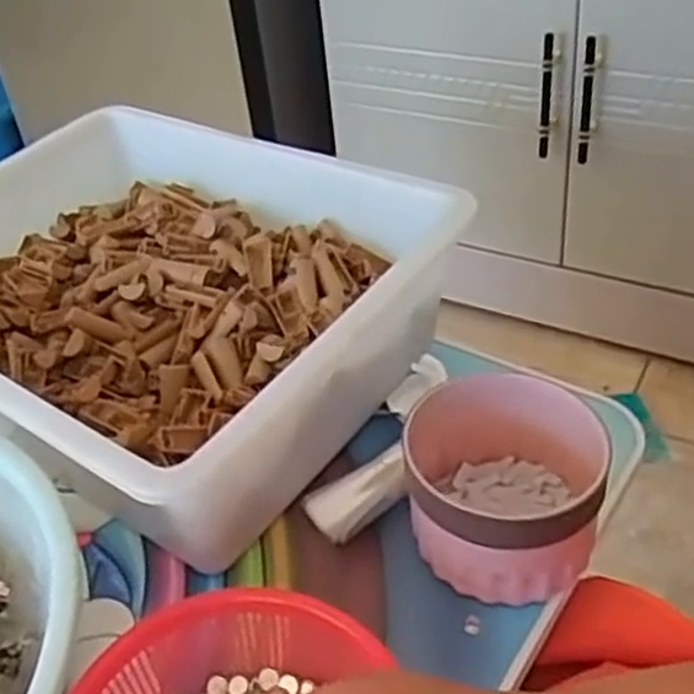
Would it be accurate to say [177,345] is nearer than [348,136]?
Yes

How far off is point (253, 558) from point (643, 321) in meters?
0.906

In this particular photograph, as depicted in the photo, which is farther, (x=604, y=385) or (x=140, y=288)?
(x=604, y=385)

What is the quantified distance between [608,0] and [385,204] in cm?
55.6

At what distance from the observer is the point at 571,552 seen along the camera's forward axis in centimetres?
52.5

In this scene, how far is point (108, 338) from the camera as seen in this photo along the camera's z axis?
0.629 m

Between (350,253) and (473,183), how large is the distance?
67.0 cm

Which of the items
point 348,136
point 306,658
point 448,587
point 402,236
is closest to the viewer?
point 306,658

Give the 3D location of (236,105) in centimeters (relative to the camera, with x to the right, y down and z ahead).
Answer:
(-16.7, -36.7, 131.1)

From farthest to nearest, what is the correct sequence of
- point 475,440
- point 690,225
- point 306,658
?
point 690,225 > point 475,440 > point 306,658

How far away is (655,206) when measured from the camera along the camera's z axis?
3.902ft

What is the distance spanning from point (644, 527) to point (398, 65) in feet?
2.235

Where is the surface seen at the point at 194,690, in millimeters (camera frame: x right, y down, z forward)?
(-84, 187, 498)

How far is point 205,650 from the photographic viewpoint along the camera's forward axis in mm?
501

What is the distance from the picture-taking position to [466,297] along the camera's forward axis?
56.54 inches

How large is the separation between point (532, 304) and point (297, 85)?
488 millimetres

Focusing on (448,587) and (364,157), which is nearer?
(448,587)

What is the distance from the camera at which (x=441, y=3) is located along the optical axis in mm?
1202

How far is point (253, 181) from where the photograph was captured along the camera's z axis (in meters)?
0.724

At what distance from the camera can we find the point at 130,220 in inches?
28.82

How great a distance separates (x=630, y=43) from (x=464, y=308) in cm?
53.8

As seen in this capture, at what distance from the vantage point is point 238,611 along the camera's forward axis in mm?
489

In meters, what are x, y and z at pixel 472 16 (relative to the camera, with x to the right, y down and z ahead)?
(0.173, -0.455, 1.204)
